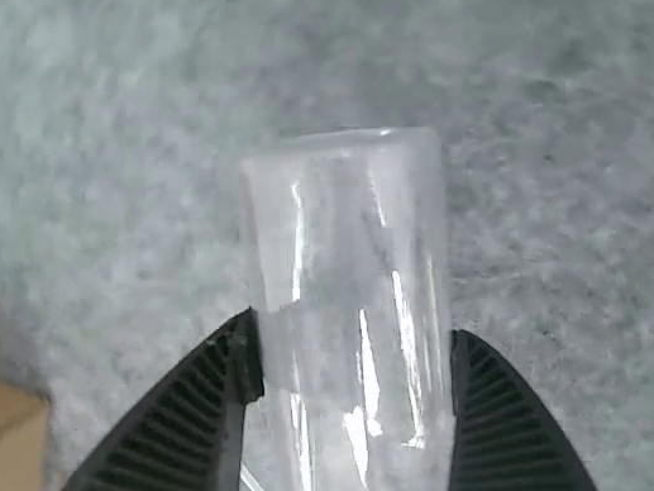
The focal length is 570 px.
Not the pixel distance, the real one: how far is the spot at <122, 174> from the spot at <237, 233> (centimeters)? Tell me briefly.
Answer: About 4.2 cm apart.
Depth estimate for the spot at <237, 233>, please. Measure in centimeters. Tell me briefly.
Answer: About 17.6 cm from the camera.
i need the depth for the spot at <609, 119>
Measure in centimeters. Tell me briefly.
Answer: Somewhere near 13.7 cm.
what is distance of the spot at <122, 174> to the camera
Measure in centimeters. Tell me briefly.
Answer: It's 18.1 cm away.
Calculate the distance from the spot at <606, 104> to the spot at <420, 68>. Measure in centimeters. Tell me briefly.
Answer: Roughly 4.5 cm in a straight line.
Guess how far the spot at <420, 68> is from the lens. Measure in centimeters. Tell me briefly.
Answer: Roughly 14.6 cm.
